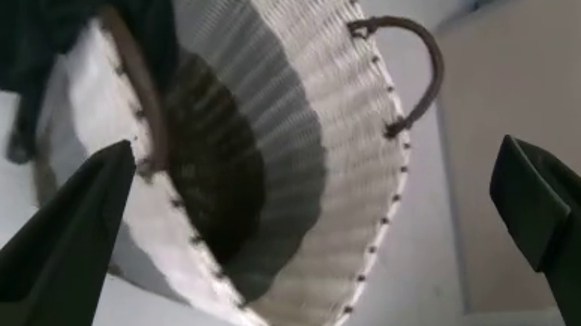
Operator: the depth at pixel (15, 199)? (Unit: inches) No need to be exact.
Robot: 28in.
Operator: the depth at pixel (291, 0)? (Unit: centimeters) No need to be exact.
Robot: Pixel (291, 0) sits about 63cm away.
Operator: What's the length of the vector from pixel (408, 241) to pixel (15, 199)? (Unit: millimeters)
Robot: Close to 822mm.
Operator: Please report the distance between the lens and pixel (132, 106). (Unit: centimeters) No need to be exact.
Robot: I'd say 36cm.
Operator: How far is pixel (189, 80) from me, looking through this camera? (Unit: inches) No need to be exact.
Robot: I'd say 32in.
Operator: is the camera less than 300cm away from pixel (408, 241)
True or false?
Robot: True
